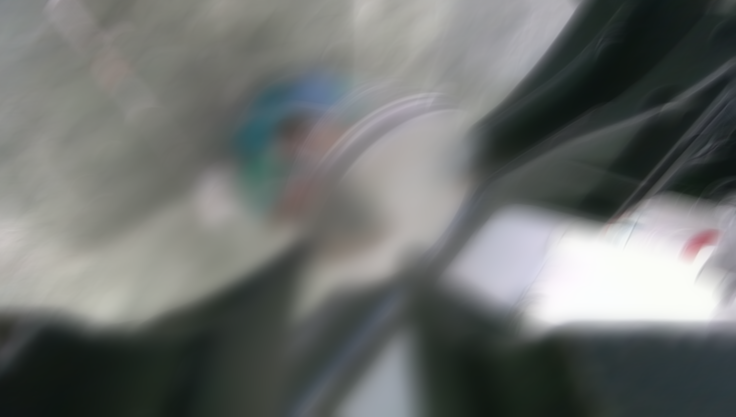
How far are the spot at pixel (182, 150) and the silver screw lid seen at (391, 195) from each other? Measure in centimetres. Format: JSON {"estimate_cm": 8.7}
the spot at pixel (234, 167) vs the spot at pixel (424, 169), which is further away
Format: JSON {"estimate": "spot at pixel (234, 167)"}
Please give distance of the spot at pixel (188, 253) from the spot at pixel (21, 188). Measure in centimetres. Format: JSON {"estimate_cm": 6.6}
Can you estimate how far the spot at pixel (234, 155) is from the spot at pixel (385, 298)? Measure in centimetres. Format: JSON {"estimate_cm": 20.2}
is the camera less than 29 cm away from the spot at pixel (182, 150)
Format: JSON {"estimate": true}
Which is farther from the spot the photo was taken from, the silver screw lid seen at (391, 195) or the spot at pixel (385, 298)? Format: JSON {"estimate": "spot at pixel (385, 298)"}
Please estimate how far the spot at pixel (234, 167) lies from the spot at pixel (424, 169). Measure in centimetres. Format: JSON {"estimate_cm": 8.8}
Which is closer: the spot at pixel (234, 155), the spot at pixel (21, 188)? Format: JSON {"estimate": "spot at pixel (21, 188)"}
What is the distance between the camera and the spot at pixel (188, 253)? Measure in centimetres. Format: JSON {"estimate_cm": 17.2}
